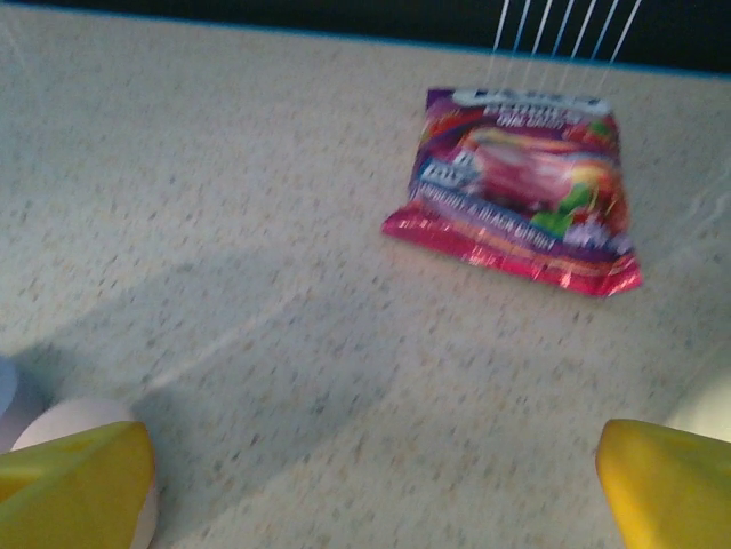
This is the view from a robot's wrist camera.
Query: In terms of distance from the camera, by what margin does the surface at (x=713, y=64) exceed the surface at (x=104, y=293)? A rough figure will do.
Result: 198 millimetres
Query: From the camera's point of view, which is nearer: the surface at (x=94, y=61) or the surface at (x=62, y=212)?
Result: the surface at (x=62, y=212)
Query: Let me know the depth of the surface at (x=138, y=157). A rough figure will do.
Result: 282 millimetres
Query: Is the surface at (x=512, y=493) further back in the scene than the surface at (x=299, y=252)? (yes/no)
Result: no
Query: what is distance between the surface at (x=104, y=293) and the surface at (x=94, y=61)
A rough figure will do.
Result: 254 millimetres
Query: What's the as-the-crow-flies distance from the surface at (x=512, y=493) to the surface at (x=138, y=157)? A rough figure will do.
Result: 279 millimetres
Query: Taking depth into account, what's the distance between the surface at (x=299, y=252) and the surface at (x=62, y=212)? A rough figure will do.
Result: 138 millimetres
